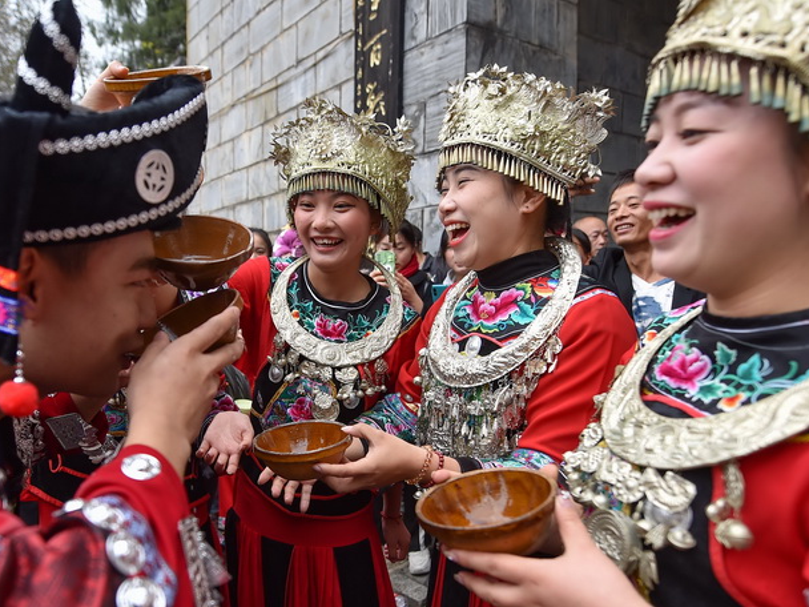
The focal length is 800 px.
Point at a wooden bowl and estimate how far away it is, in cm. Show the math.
Pixel: (491, 511)
Edges: (418, 514), (555, 509)
Apparent size = sqrt((555 - 418)**2 + (514 - 509)**2) = 137 px
True size ~ 13.8 cm
Distance = focal length * true size / apparent size = 800 * 13.8 / 137 = 80.6 cm
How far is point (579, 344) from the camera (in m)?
1.063
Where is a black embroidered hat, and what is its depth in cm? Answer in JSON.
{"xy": [20, 179], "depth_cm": 66.9}
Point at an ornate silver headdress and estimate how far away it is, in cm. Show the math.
Pixel: (524, 129)
Edges: (446, 115), (599, 143)
Apparent size = sqrt((599 - 446)**2 + (143 - 115)**2) = 156 px
True size ~ 23.2 cm
Distance = focal length * true size / apparent size = 800 * 23.2 / 156 = 119.0 cm
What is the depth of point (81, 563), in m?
0.600
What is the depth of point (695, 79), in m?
0.703
